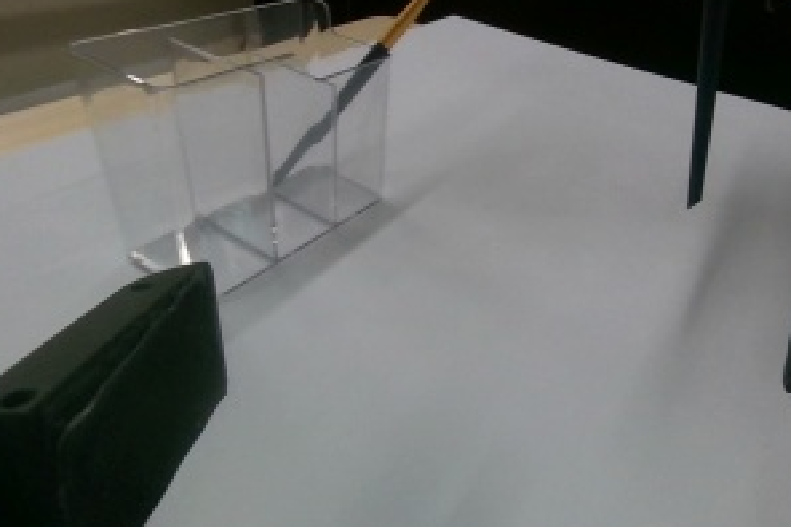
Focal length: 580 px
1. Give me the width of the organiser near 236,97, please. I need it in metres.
0.131 m.
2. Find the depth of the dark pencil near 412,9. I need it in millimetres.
272 mm.
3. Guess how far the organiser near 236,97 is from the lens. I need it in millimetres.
219 mm.
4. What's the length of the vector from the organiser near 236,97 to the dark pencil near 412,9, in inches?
3.9 in.
